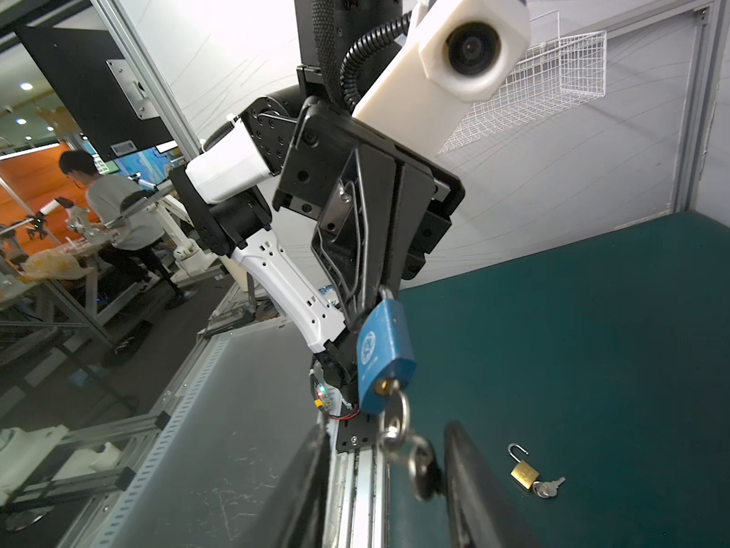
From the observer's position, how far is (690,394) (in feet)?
1.258

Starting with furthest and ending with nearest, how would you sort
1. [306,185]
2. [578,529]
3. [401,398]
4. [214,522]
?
[214,522] > [578,529] > [306,185] > [401,398]

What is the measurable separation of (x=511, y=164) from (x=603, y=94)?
0.712ft

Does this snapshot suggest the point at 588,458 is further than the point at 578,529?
Yes

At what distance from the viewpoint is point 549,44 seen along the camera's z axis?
0.523 meters

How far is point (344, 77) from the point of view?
0.631 ft

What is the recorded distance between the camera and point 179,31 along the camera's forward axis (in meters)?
0.593

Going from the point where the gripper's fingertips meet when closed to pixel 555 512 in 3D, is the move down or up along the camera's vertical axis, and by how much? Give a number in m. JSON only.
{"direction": "down", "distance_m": 0.213}

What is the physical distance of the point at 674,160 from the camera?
62.0 cm

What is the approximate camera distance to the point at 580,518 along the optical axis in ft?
1.111

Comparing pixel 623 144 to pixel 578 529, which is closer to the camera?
pixel 578 529

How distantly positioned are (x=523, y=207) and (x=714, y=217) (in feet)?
1.278

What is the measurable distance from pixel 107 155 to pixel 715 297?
3.834ft

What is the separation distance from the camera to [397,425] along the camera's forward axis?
83mm

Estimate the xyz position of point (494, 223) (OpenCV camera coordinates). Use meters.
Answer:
(0.318, -0.114, 0.725)

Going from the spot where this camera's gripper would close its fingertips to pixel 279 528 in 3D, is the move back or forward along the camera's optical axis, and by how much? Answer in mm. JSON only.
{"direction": "back", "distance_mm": 34}

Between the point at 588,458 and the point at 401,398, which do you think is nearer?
the point at 401,398

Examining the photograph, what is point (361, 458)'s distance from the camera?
494 mm

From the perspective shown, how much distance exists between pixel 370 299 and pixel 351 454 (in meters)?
0.466

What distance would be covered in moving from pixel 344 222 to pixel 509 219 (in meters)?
0.668

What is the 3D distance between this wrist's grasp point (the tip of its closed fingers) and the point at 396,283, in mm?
54

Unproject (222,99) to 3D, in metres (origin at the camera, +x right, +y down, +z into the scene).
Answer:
(-0.291, -0.338, 0.647)

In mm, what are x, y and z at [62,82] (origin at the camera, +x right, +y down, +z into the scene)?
(-569, -339, 617)

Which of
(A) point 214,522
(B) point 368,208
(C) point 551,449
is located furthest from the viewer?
(A) point 214,522

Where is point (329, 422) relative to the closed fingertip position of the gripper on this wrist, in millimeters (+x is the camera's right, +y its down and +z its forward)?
(-66, 199, 468)

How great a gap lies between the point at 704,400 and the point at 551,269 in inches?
13.14

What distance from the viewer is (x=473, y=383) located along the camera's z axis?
51.7cm
